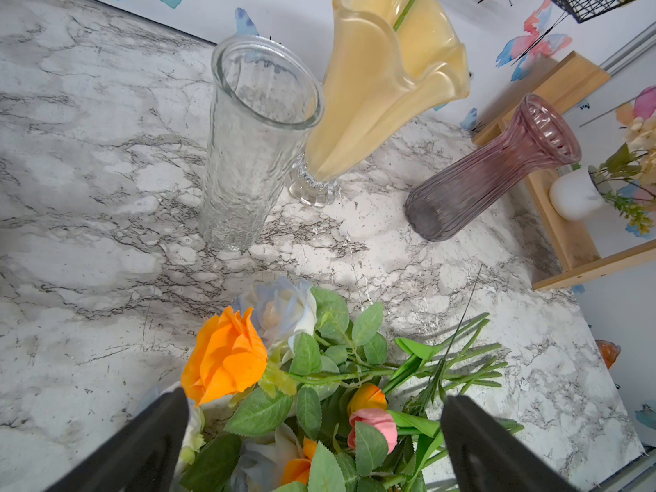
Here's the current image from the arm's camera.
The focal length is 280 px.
**Question:** From the camera's view, if a tape measure were pulled out from the gripper to reach the pink bud, which way would it extend, left or right?
**Answer:** Right.

**Question:** A hand sweeping in sideways from the right side of the frame would come level with which one first, the orange rose at x=228, y=355 or the pink bud?
**Answer:** The pink bud.

